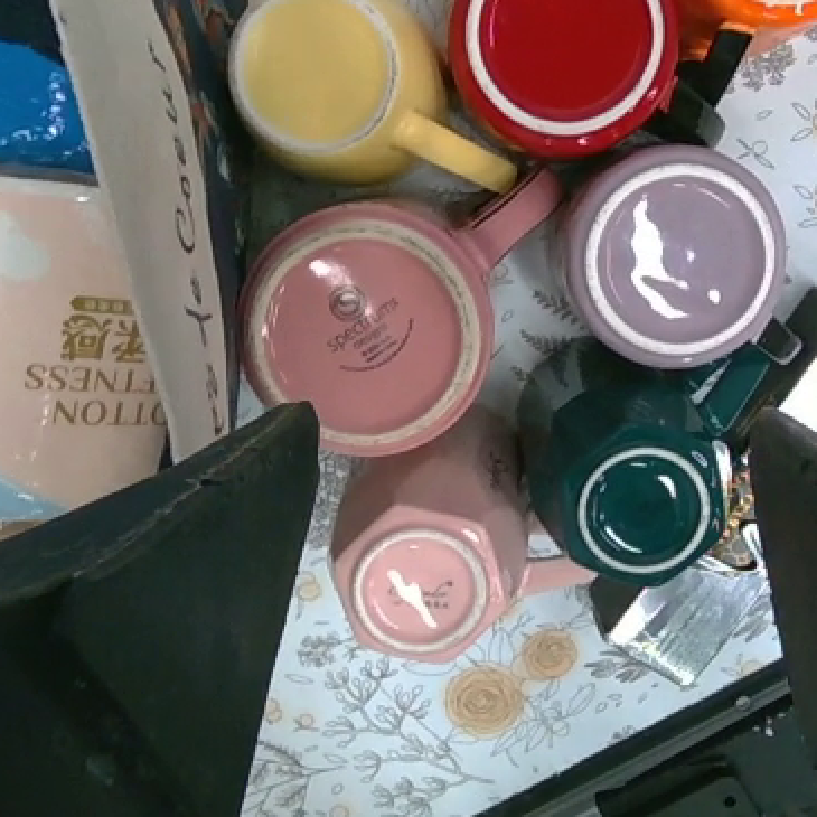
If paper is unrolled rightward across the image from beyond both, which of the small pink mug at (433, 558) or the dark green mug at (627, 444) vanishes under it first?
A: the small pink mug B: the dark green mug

A

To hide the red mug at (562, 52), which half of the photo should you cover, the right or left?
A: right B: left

A

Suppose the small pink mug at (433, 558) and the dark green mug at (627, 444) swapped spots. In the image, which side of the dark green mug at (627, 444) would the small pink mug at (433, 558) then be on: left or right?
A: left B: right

B

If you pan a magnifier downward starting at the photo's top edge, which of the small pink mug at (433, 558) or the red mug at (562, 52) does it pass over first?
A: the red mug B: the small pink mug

A

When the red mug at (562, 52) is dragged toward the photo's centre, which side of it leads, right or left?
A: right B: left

B

